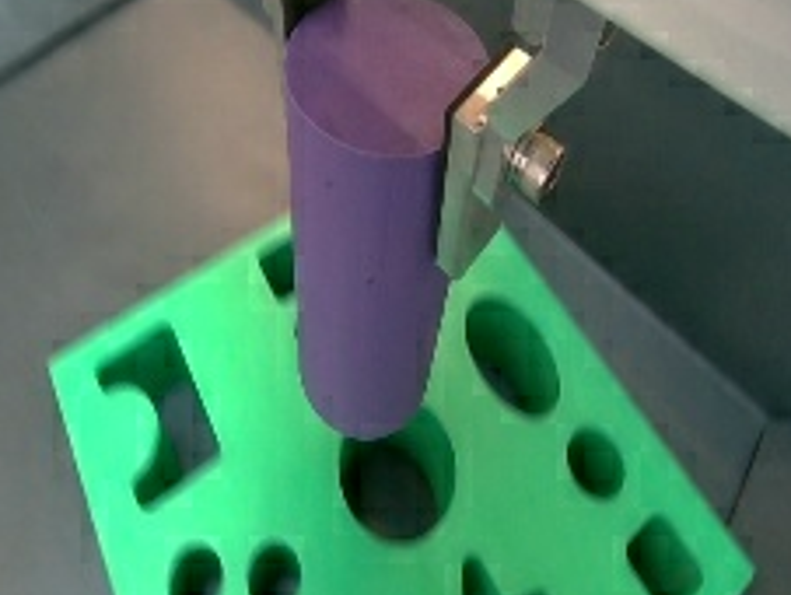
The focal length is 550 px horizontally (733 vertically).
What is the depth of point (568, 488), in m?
0.242
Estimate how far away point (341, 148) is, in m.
0.119
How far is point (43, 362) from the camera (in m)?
0.311
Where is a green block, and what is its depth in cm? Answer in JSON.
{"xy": [264, 579], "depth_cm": 24.6}
